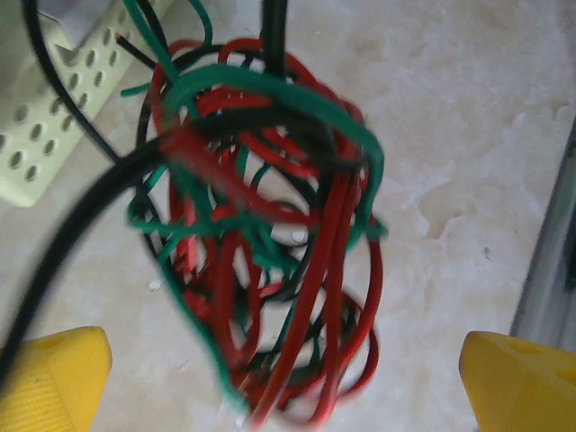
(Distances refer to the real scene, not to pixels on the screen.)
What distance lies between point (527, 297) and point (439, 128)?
0.418 ft

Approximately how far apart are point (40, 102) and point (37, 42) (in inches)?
1.43

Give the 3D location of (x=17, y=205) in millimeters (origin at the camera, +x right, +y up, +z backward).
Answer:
(-135, 7, -178)

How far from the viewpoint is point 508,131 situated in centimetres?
26.4

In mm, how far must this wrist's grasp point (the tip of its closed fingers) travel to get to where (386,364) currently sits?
127

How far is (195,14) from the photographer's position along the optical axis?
23.4 centimetres

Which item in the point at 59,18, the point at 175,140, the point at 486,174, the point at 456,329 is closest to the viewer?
the point at 175,140

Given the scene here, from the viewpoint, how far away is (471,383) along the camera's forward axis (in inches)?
3.54

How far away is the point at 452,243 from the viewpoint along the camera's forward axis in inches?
8.92

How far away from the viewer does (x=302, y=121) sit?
0.072 meters

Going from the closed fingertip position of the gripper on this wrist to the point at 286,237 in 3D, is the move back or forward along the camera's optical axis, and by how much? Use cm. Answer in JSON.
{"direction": "forward", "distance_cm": 10.3}

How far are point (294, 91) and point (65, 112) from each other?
0.144 metres

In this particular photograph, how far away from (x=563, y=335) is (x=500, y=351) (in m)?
0.204

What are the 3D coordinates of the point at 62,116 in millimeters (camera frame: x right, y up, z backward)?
(-103, 48, -165)

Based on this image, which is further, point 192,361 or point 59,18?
point 192,361

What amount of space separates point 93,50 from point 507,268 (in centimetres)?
27.0

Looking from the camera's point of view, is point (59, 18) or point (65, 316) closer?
point (59, 18)

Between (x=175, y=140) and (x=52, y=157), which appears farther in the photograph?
(x=52, y=157)

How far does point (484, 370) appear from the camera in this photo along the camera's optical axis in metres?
0.084

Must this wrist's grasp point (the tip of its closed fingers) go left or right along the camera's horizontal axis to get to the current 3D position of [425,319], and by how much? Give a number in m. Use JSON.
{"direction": "right", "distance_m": 0.084}

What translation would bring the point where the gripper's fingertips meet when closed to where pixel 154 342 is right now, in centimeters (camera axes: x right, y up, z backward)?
(-6.4, -2.7, -8.1)

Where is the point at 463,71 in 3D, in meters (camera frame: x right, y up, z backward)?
(0.140, 0.114, -0.272)

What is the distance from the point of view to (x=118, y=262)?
182mm

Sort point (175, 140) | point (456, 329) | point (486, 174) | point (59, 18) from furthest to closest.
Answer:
point (486, 174), point (456, 329), point (59, 18), point (175, 140)

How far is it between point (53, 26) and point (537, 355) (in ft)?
0.557

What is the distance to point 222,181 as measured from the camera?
0.070 m

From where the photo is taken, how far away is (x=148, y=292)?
0.594 feet
